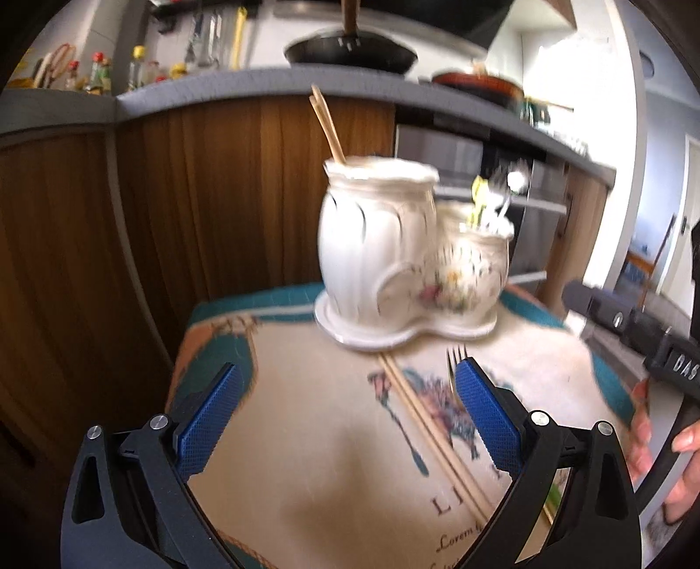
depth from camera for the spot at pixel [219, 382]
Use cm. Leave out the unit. 8.7
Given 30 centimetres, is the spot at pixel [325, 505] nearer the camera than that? Yep.
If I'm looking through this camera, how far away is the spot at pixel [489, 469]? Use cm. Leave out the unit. 13.3
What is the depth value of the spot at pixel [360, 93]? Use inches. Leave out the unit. 12.5
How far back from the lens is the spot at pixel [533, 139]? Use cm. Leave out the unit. 43.4
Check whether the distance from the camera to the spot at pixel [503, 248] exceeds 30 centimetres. Nope.
